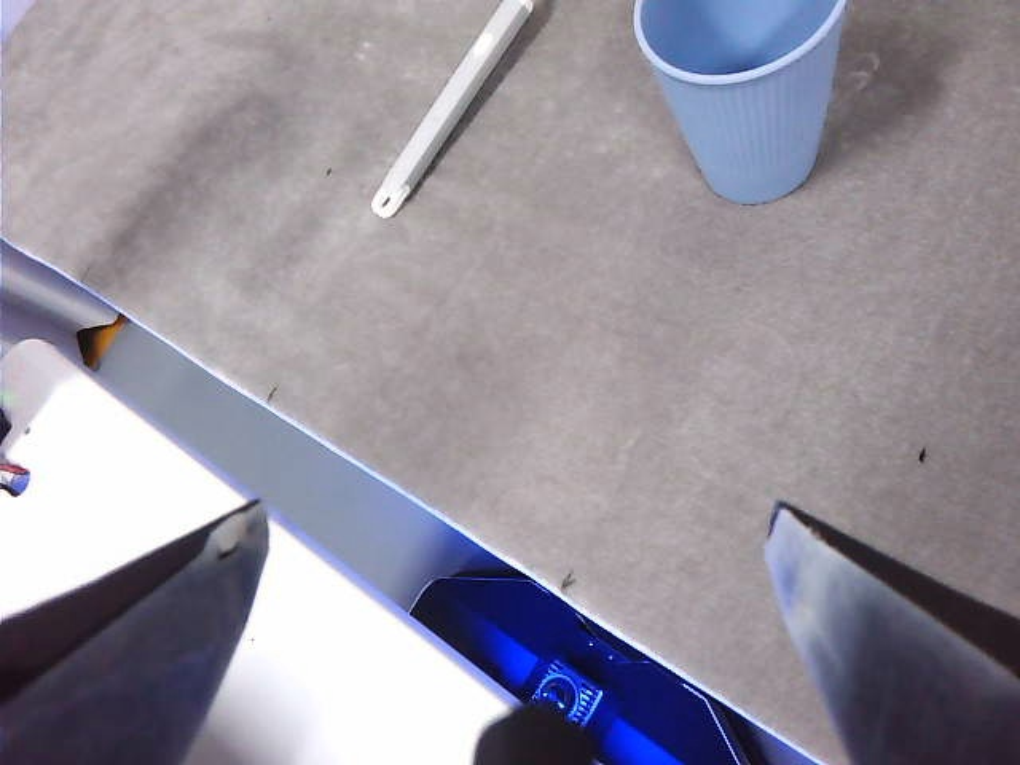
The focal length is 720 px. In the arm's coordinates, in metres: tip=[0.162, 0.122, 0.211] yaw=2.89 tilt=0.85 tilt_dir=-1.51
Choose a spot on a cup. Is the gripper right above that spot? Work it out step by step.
Cup: pixel (756, 120)
Going straight down, the gripper lands at: (671, 629)
Error right in the image ~ 0.060 m
Error up in the image ~ 0.188 m
Image right, in the arm's axes = (cos(yaw), sin(yaw)) = (cos(2.89), sin(2.89)) = (-0.969, 0.249)
Image up, in the arm's axes = (-sin(yaw), cos(yaw)) = (-0.249, -0.969)
Move = error right * image right + error up * image up = 0.060 * (-0.969, 0.249) + 0.188 * (-0.249, -0.969) = (-0.105, -0.167) m
Goal = tip + move = (0.162, 0.122) + (-0.105, -0.167) = (0.057, -0.045) m
Length of the move = sqrt((-0.105)**2 + (-0.167)**2) = 0.197 m
Lined up (within 0.02 m)? 0.197 >= 0.02, so no
